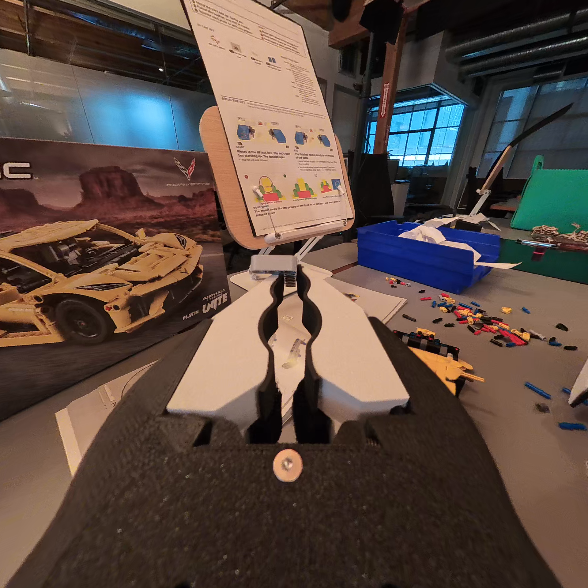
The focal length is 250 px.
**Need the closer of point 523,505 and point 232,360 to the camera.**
Point 232,360.

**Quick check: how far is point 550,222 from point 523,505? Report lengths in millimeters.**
~1405 mm.

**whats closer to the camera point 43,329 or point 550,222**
Point 43,329.

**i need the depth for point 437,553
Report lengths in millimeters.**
~39 mm.

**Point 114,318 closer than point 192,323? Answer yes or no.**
Yes.

